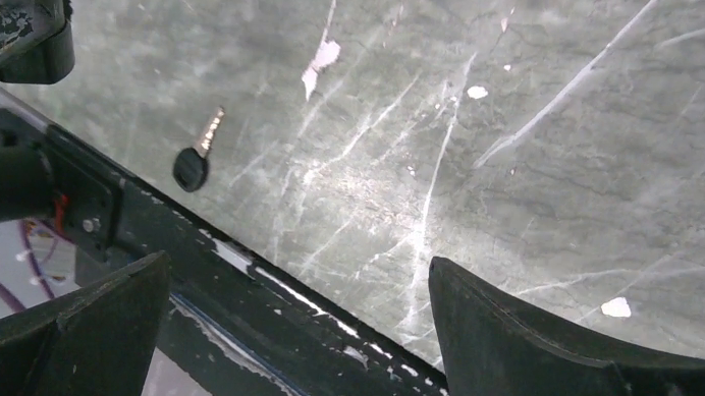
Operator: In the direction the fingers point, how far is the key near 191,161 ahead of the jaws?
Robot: Around 13.1 cm forward.
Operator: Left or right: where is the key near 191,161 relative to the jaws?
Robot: That's left.
